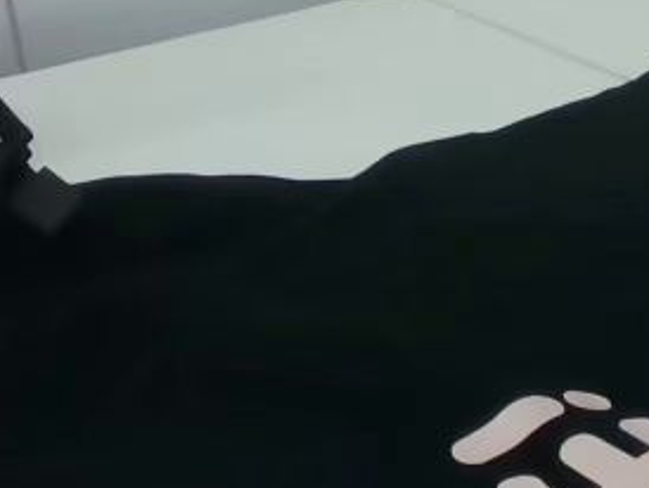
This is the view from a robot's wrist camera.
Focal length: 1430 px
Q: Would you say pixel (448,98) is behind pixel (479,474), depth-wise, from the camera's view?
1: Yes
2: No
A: 1
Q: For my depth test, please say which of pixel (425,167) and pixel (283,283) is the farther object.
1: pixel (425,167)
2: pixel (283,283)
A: 1
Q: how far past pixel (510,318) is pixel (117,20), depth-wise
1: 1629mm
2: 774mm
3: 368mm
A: 3
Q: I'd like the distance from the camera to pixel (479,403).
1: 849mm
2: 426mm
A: 2
